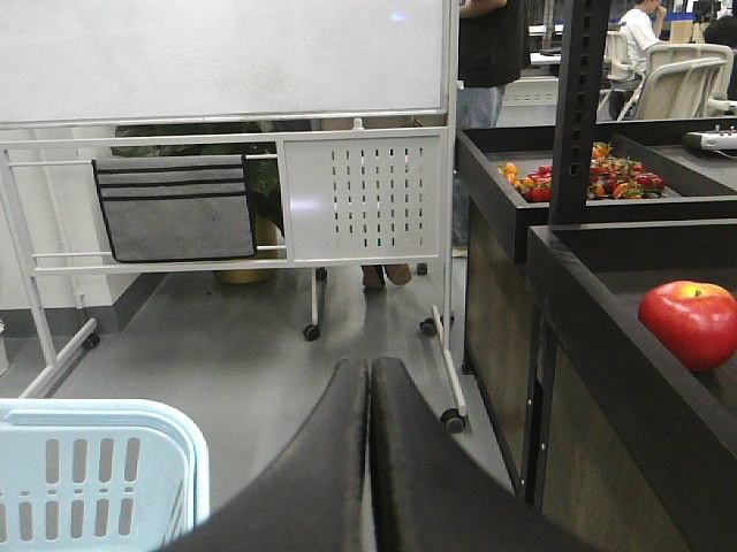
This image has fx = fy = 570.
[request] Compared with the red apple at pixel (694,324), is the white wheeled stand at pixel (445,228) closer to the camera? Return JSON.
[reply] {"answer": false}
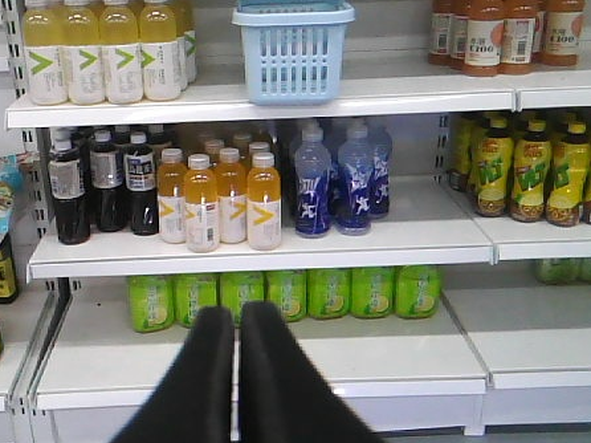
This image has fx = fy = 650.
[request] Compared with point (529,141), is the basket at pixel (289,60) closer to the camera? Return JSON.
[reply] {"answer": true}
